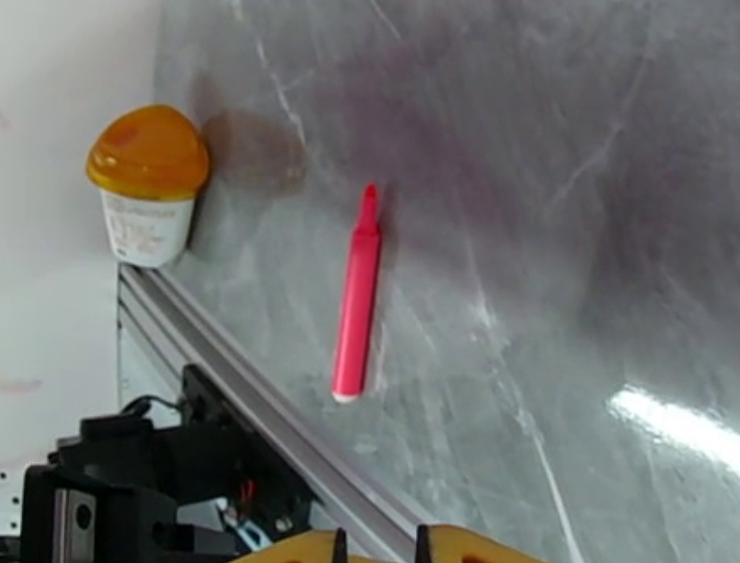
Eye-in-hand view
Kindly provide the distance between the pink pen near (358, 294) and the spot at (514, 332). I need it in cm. Estimated: 10.4 centimetres.
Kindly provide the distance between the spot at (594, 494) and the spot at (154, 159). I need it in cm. Estimated: 38.1 centimetres.
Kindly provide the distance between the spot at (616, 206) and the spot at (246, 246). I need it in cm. Estimated: 30.7 centimetres.
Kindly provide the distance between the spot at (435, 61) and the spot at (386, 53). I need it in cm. Estimated: 3.9 centimetres.
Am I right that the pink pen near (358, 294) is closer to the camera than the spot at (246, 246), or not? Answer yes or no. Yes.
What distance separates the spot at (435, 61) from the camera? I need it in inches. The spot at (435, 61) sits about 13.0 inches away.
